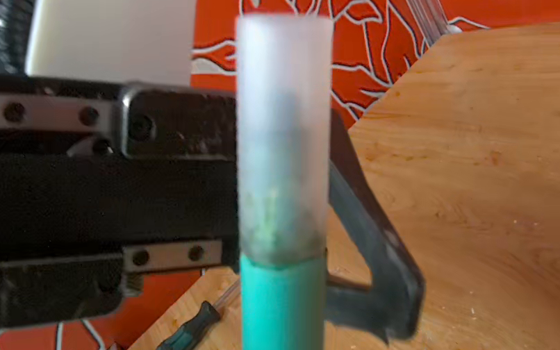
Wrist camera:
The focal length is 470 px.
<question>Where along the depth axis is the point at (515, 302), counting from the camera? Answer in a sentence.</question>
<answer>The point at (515, 302) has a depth from the camera of 363 millimeters.</answer>
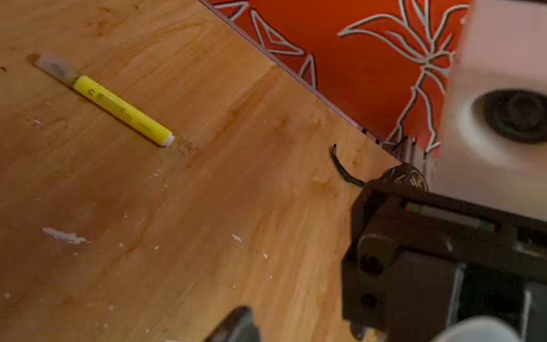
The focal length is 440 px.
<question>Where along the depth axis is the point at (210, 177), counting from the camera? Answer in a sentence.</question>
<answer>The point at (210, 177) has a depth from the camera of 513 millimeters.</answer>
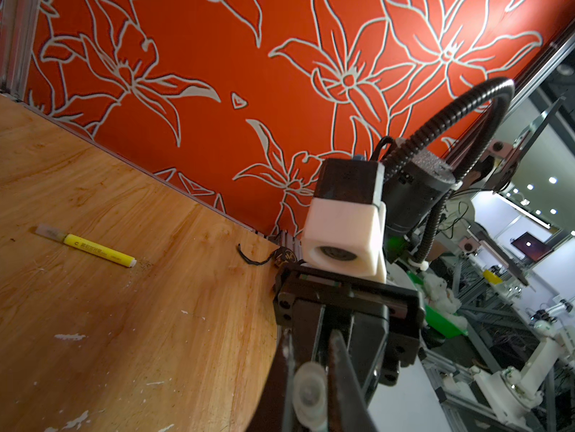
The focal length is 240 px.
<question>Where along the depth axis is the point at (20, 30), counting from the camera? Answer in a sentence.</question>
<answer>The point at (20, 30) has a depth from the camera of 546 millimeters.</answer>
